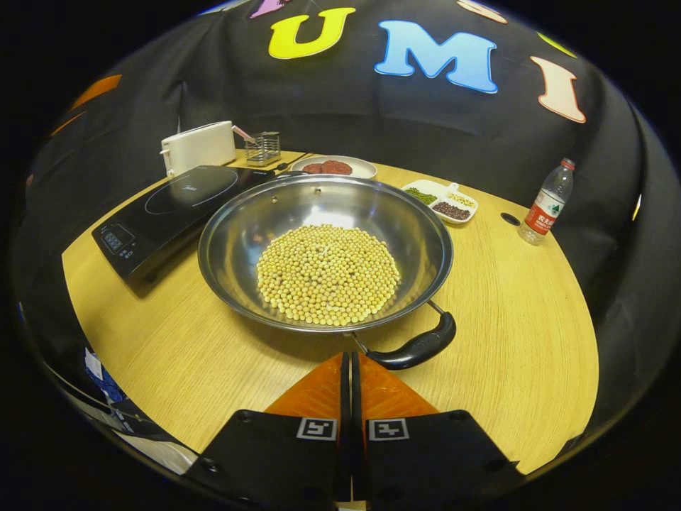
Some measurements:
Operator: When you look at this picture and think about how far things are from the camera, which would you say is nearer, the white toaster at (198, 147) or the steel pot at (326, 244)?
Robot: the steel pot
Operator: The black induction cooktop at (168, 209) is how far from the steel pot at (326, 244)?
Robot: 27.8 cm
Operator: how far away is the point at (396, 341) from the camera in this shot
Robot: 20.7 cm
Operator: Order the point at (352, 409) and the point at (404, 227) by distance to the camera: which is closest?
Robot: the point at (352, 409)
